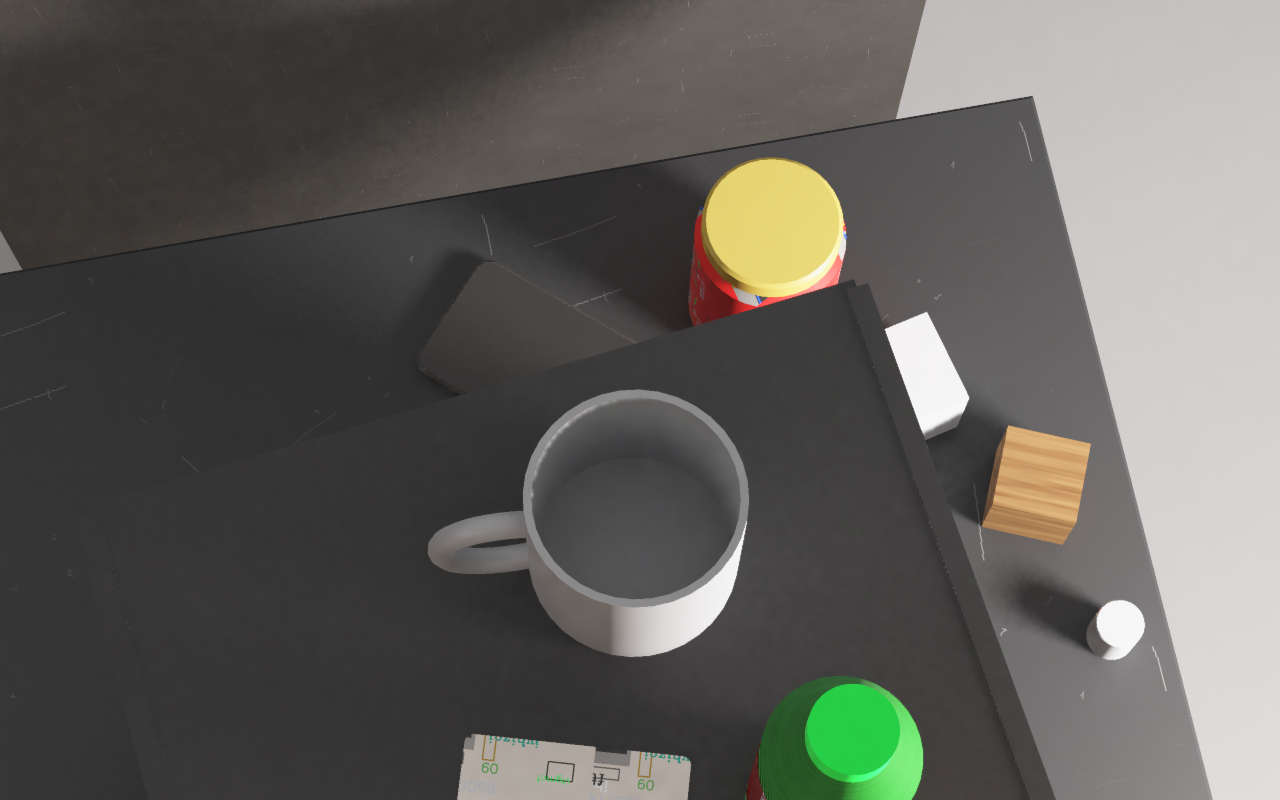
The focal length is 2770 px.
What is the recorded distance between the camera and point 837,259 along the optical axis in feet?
4.436

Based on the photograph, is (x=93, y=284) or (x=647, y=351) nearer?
(x=647, y=351)

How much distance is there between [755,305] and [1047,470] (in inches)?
6.77

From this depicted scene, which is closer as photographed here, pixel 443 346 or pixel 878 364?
pixel 878 364

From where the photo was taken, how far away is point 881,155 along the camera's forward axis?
58.26 inches

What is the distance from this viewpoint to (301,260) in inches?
57.35

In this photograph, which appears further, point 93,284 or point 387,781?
point 93,284

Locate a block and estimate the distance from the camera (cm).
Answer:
[1036, 485], 138.1 cm

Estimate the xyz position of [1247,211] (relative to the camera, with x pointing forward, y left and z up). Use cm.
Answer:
(242.6, -53.1, 16.5)

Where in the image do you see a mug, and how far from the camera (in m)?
(620, 523), 1.072 m

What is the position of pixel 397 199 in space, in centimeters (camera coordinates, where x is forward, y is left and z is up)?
(193.0, 16.9, 13.9)

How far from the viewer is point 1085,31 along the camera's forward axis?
247.7 centimetres

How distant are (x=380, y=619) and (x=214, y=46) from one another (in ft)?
2.219

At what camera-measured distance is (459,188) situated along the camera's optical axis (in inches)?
76.07

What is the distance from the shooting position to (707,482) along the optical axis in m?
1.067

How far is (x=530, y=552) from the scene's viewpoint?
101.8 cm

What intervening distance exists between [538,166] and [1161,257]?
2.357ft

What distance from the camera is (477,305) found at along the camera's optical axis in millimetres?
1442

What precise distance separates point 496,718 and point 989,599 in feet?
1.388
